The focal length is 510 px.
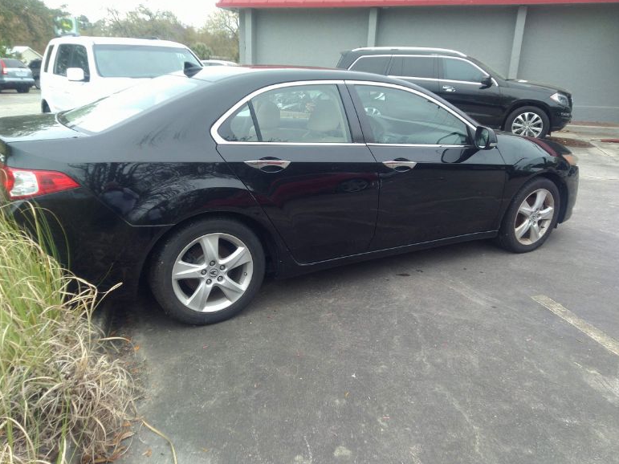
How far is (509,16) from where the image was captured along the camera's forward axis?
15102mm

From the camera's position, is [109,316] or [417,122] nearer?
[109,316]

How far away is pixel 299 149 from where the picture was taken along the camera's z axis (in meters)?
3.46

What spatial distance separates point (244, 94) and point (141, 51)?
18.9 feet

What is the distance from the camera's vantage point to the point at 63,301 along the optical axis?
2933 mm

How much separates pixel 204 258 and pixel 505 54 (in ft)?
49.1

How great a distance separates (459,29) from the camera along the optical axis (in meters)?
15.5

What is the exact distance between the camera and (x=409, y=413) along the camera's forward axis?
265cm

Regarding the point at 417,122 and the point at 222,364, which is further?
the point at 417,122

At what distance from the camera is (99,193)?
2.84m

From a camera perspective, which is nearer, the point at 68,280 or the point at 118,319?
the point at 68,280

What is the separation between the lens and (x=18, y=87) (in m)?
24.3

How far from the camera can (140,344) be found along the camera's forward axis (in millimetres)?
3165

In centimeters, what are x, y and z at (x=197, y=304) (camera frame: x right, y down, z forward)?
(-72, 47, 330)

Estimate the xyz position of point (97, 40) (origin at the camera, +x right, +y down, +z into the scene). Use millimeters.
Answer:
(-3359, -3034, 8061)

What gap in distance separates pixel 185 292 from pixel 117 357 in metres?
0.56

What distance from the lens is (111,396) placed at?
96.2 inches

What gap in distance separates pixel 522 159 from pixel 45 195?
382 cm

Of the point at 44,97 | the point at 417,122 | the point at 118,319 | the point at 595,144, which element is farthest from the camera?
the point at 595,144

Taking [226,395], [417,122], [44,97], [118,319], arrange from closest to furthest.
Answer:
[226,395], [118,319], [417,122], [44,97]

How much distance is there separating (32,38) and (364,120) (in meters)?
39.4

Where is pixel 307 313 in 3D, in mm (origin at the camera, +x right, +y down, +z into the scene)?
(-12, 577, 3641)

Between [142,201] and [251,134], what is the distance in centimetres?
85
